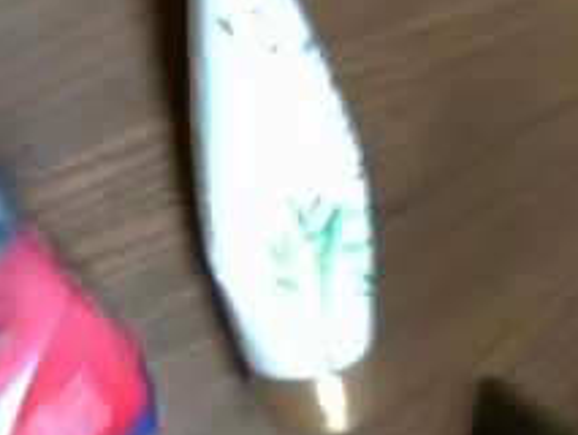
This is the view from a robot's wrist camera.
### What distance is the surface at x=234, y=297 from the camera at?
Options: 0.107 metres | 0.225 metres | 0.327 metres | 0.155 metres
0.327 metres

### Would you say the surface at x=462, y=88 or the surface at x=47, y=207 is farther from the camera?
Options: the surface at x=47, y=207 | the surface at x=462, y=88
the surface at x=462, y=88

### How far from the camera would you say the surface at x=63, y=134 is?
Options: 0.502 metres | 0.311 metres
0.311 metres

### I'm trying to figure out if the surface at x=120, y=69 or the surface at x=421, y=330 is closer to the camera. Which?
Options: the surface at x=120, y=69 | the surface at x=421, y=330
the surface at x=120, y=69

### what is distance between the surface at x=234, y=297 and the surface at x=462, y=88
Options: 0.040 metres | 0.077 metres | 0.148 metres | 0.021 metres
0.148 metres

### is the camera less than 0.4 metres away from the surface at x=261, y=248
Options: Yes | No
Yes

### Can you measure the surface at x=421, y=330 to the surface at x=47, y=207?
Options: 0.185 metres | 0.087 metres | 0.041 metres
0.185 metres

